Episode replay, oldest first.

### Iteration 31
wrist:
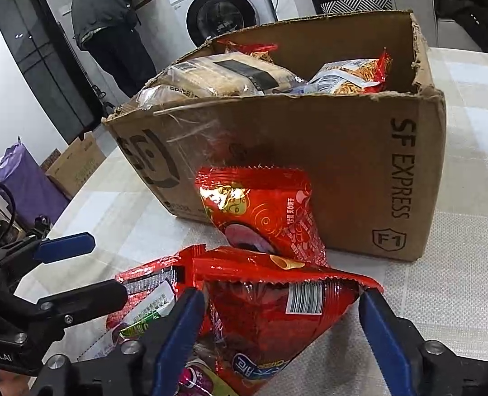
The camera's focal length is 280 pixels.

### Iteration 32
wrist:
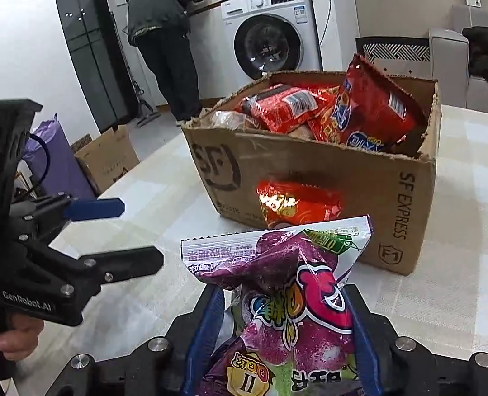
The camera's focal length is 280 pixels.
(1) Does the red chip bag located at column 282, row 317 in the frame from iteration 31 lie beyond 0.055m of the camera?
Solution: yes
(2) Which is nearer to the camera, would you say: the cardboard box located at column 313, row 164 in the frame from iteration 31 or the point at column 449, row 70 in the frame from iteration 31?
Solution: the cardboard box located at column 313, row 164 in the frame from iteration 31
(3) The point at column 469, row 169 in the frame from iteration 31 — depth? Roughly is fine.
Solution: around 0.16m
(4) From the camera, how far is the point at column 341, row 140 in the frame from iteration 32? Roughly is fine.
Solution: around 0.17m
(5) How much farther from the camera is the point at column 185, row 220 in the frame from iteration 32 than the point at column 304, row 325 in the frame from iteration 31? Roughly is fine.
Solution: 0.21m
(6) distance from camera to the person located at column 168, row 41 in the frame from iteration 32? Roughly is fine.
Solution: around 1.63m
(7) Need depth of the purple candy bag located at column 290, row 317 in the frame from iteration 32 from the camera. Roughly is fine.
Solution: around 0.09m
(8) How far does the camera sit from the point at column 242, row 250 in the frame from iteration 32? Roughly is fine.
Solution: around 0.11m
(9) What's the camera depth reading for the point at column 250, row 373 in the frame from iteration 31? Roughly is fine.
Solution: around 0.10m
